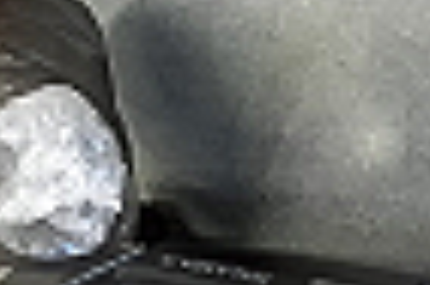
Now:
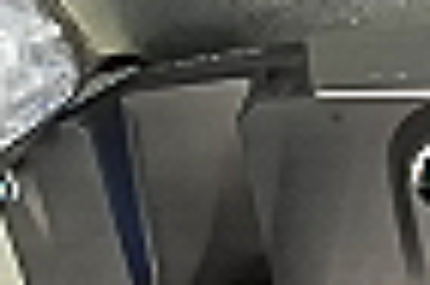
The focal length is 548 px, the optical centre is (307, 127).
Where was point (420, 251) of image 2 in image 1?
out of view
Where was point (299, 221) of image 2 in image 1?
out of view
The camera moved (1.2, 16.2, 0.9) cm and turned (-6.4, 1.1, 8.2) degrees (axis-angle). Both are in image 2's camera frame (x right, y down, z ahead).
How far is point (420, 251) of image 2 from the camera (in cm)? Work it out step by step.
Match in image 1: out of view, so can't triangulate
Depth by eye ≈ 37.4 cm
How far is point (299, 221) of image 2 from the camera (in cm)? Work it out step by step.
Match in image 1: out of view, so can't triangulate
Depth by eye ≈ 42.3 cm
